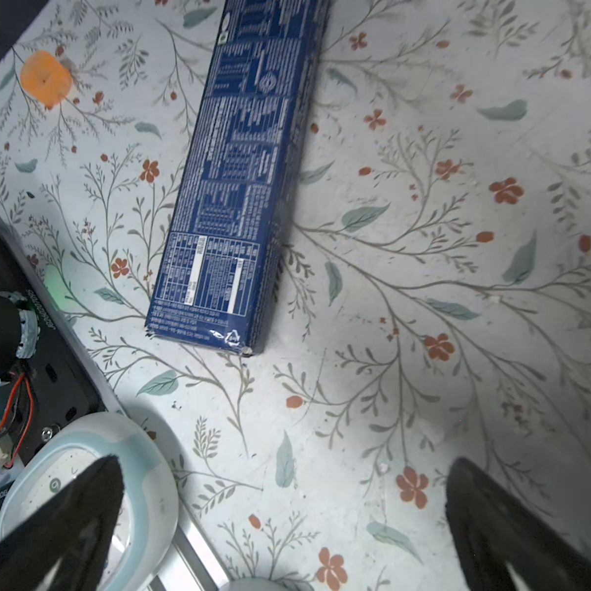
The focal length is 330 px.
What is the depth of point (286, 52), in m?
0.22
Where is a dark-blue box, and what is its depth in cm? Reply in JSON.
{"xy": [210, 300], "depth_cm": 19.9}
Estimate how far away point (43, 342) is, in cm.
25.9
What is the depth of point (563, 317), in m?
0.18
